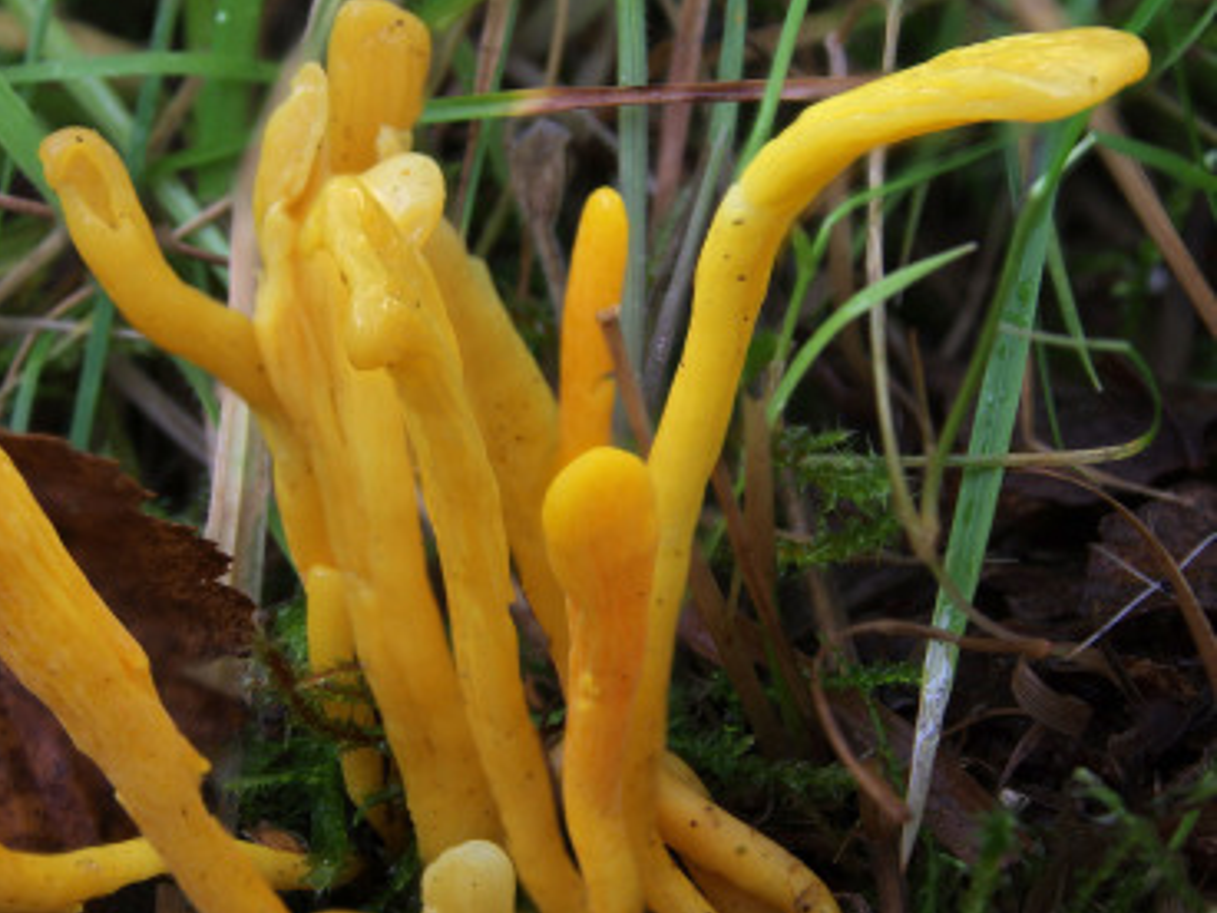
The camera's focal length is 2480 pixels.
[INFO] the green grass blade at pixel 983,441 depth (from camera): 152 millimeters.
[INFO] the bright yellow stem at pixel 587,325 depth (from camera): 138 millimeters.
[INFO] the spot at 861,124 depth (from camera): 124 millimeters.
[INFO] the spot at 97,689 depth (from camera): 129 millimeters.
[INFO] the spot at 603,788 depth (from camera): 135 millimeters.
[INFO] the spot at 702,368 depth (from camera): 133 millimeters.
